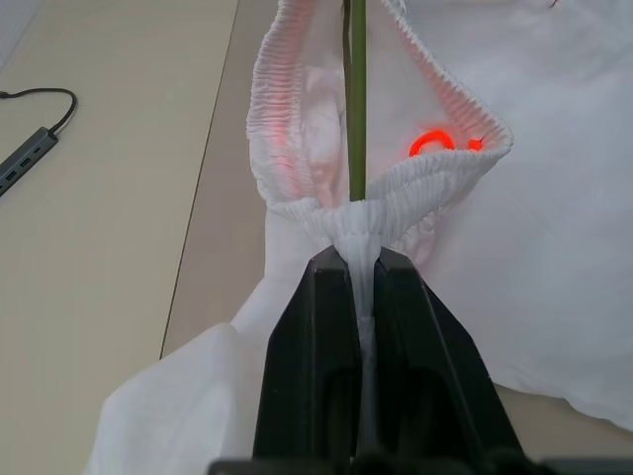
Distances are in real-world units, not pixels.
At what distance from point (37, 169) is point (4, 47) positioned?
10.65 inches

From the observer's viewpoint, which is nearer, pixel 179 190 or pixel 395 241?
pixel 395 241

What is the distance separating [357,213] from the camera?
0.08 metres

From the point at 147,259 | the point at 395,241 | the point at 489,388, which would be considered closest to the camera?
the point at 489,388

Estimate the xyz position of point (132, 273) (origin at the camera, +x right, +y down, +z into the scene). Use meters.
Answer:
(-0.147, 0.028, 0.308)

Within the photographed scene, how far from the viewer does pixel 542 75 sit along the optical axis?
279mm

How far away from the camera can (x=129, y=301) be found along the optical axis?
0.973 feet

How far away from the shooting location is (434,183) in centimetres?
10.3

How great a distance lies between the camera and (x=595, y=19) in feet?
0.89

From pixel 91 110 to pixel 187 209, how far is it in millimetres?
230

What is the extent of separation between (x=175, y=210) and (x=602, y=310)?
11.93 inches

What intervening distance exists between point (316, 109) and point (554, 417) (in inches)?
7.30

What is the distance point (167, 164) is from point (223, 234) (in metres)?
0.11

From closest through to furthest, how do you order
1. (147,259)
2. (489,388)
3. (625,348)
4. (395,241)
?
1. (489,388)
2. (395,241)
3. (625,348)
4. (147,259)

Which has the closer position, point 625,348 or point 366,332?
point 366,332

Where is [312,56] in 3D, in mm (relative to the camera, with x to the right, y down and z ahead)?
(-2, -69, 147)

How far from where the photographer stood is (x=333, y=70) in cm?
15.0

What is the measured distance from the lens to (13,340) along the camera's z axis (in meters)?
0.32

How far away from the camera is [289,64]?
0.15 meters

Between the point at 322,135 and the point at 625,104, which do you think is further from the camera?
the point at 625,104

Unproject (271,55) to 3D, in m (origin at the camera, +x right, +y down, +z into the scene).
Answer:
(-0.017, -0.068, 0.143)

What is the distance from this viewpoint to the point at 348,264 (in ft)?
0.27

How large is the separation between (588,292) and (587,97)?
0.467ft
